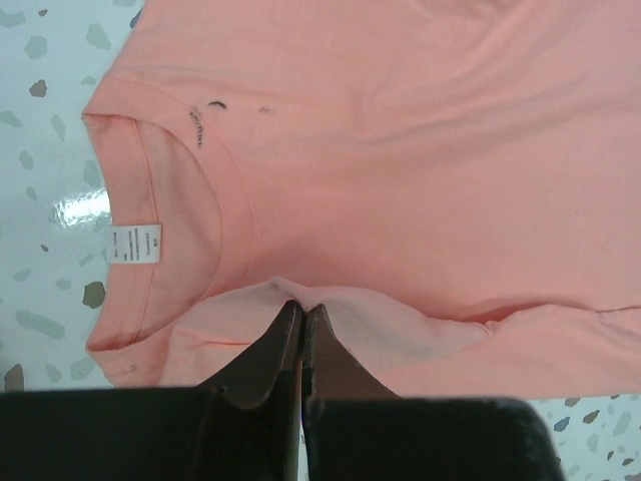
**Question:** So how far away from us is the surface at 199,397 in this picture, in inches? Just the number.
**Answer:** 1.3

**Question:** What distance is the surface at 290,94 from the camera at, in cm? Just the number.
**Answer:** 26.3

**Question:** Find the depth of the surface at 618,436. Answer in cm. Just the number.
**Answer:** 37.9

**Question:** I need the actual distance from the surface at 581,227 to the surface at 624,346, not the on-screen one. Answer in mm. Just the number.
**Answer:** 129

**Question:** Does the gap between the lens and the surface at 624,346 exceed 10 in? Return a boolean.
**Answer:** True

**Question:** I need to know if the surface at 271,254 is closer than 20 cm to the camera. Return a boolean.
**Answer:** False

